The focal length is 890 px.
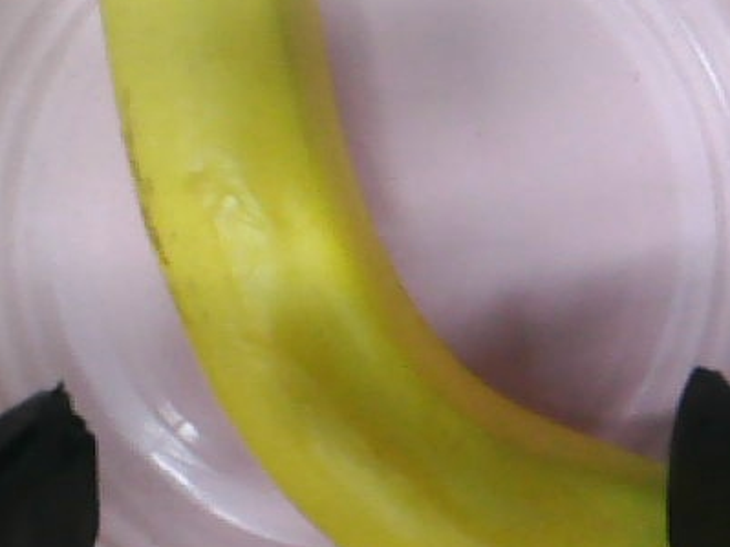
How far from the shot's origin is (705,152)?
0.194m

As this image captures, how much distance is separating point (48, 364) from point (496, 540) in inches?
3.84

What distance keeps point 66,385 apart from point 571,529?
10.5 cm

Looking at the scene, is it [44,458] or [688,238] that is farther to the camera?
[688,238]

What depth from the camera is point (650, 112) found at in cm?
19.6

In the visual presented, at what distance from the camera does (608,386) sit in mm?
196

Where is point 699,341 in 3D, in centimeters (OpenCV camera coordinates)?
(7.3, 1.5, 19.2)

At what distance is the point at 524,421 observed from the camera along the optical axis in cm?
16.6

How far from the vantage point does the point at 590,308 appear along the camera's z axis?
0.197 m

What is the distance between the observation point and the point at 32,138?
191mm

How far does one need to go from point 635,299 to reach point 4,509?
145 millimetres

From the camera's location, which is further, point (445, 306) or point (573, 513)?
point (445, 306)

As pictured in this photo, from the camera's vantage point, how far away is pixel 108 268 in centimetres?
19.4

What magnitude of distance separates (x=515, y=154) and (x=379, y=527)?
8.7 centimetres

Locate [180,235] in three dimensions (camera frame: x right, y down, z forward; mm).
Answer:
(-32, -7, 156)

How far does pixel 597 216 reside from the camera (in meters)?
0.197

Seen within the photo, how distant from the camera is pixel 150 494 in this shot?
7.44 inches

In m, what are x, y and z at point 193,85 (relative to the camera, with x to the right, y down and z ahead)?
(-0.029, -0.032, 0.154)

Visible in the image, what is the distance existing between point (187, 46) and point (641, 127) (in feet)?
0.331

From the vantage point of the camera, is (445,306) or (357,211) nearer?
(357,211)

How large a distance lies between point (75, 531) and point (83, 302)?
0.310 ft

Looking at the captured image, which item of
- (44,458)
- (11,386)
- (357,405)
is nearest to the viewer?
(44,458)

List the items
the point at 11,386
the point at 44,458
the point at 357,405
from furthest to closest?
the point at 11,386
the point at 357,405
the point at 44,458
